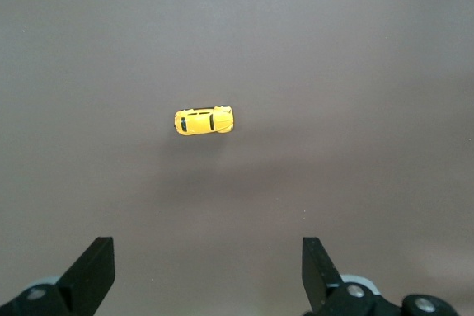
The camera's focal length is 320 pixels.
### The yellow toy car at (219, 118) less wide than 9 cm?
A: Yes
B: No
A

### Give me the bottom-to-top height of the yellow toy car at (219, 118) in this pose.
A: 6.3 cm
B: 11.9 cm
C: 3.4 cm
C

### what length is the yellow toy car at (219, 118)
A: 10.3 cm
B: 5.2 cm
A

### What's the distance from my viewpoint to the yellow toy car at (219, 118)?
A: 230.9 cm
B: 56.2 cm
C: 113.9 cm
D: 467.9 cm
B

